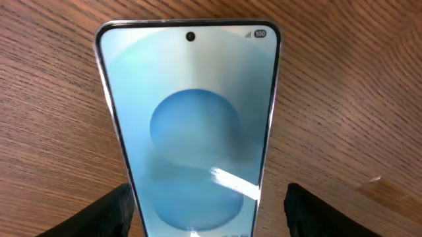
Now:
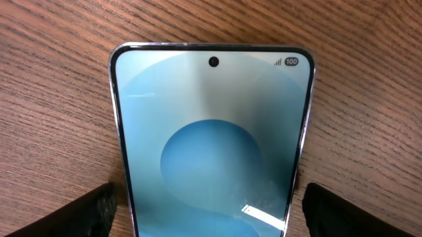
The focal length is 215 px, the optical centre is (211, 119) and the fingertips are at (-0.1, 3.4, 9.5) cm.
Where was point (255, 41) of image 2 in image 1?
[226, 15]
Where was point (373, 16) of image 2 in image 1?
[328, 0]
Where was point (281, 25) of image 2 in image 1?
[247, 1]
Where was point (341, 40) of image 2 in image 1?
[300, 19]
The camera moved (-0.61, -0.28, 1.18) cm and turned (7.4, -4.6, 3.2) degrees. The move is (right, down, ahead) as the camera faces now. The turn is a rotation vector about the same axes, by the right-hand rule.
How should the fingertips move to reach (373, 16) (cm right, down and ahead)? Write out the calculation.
Match in image 1: (328, 0)
Lens distortion: small
Without the rotation = (328, 0) rotated by (-7.4, 4.6, -3.2) degrees = (337, 23)
Disparity in x = 337 - 373 = -36 px
Pixels from centre = 337 - 211 = 126 px
Depth = (focal length × move right - pixels from centre × move ahead) / disparity = (215 × (-0.61) - 126 × 1.18) / (-36) = (-131.15 - 148.68) / (-36) = -279.83 / (-36) = 7.8 cm
Right of the camera ≈ 6.0 cm
Down from the camera ≈ -3.8 cm
Offset = (right, down, depth) - fingertips = (6.0, -3.8, 7.8) - (-0.1, 3.4, 9.5) = (6.1, -7.2, -1.7) cm
Would the fingertips close on that exact spot? no
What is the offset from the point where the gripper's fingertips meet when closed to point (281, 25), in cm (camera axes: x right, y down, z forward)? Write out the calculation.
Match in image 1: (247, 1)
Lens distortion: small
Without the rotation = (247, 1) rotated by (-7.4, 4.6, -3.2) degrees = (257, 31)
Disparity in x = 257 - 281 = -24 px
Pixels from centre = 257 - 211 = 46 px
Depth = (focal length × move right - pixels from centre × move ahead) / disparity = (215 × (-0.61) - 46 × 1.18) / (-24) = (-131.15 - 54.28) / (-24) = -185.43 / (-24) = 7.7 cm
Right of the camera = (x - centre x) × depth / focal length = (281 - 211) × 7.7 / 215 = 2.5 cm
Down from the camera = (y - centre y) × depth / focal length = (25 - 119) × 7.7 / 215 = -3.4 cm
Offset = (right, down, depth) - fingertips = (2.5, -3.4, 7.7) - (-0.1, 3.4, 9.5) = (2.6, -6.8, -1.8) cm
Would the fingertips close on that exact spot? no
